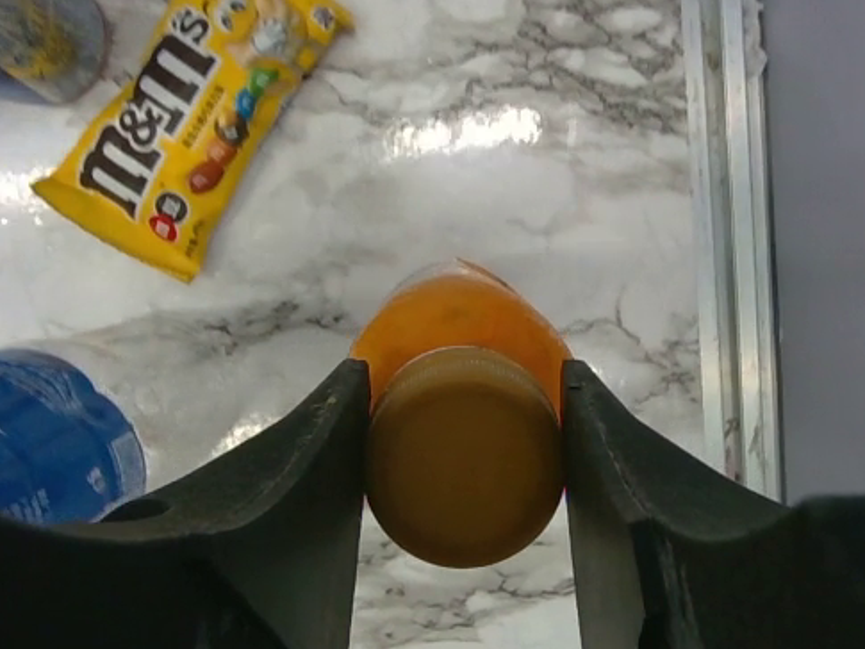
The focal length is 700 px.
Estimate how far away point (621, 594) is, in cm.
8.2
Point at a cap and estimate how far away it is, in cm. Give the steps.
Position in the image: (462, 450)
Endpoints: (368, 457), (560, 457)
Size in the image = 560 - 368 = 192 px
Physical size ~ 3.4 cm
Depth = focal length * physical size / size in the image = 700 * 3.4 / 192 = 12.4 cm
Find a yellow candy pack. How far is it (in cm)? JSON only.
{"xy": [148, 179], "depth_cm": 25.9}
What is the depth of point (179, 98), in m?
0.252
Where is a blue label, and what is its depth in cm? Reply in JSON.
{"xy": [22, 437], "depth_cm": 15.3}
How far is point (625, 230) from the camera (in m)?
0.298
